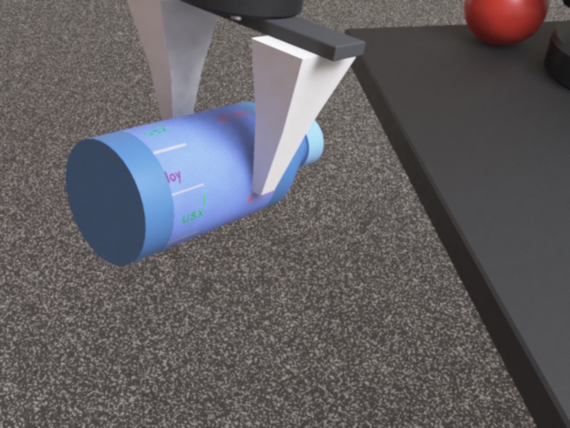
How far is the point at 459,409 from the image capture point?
1455 millimetres

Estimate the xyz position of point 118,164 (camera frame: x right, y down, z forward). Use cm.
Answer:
(-6.8, -2.0, 27.0)

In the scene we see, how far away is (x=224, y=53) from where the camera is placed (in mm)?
2949

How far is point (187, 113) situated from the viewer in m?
0.34

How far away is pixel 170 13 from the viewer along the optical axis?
30.5 cm

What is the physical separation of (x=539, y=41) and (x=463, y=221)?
348mm

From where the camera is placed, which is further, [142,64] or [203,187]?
[142,64]

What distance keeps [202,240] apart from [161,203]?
1644mm

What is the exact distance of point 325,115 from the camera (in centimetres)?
251.1

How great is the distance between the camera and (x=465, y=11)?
2.213ft

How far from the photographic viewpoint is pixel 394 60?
0.65 m

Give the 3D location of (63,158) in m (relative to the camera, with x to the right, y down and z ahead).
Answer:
(-0.750, -0.187, 2.234)

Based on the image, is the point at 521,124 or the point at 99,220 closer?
the point at 99,220

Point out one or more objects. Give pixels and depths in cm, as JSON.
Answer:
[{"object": "bottle", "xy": [172, 180], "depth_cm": 27.8}]

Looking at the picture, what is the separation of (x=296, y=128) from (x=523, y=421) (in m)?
1.34

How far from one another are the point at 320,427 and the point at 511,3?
3.371ft

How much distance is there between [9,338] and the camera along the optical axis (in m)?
1.59
